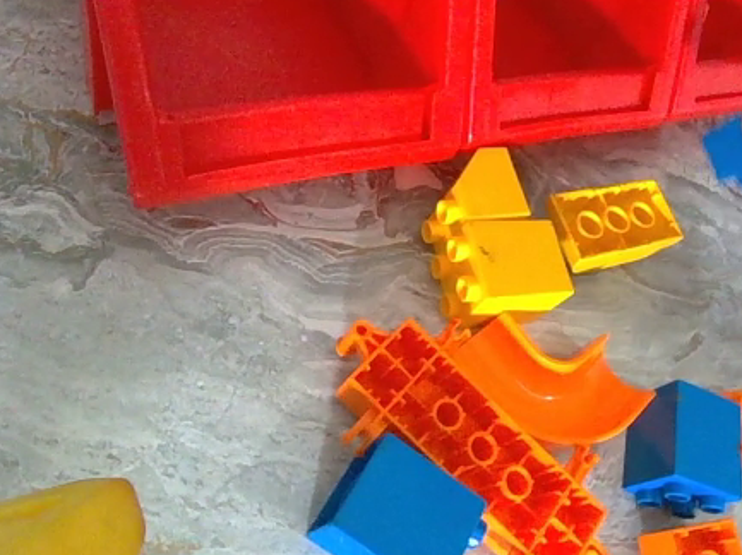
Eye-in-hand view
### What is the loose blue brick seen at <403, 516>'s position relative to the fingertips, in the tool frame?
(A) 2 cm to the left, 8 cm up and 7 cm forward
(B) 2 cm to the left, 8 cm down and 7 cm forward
B

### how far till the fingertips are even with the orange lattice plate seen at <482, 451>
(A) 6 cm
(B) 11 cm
B

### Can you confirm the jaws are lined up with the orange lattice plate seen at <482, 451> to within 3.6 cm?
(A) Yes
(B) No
B

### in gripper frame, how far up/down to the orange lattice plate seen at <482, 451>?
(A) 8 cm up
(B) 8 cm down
B

